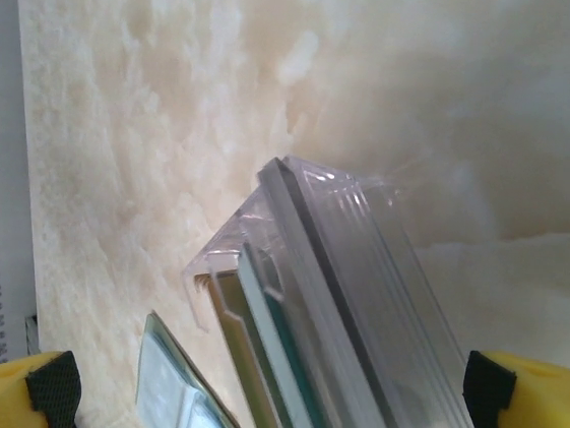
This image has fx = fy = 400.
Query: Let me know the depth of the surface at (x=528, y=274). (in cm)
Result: 11.5 cm.
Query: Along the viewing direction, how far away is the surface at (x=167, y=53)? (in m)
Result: 0.243 m.
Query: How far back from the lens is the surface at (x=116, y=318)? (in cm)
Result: 36.2 cm.
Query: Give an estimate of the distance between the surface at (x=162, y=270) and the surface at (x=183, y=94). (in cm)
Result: 12.5 cm.
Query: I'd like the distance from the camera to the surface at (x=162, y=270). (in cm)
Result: 28.3 cm.
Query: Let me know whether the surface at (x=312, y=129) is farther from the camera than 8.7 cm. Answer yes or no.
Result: Yes.
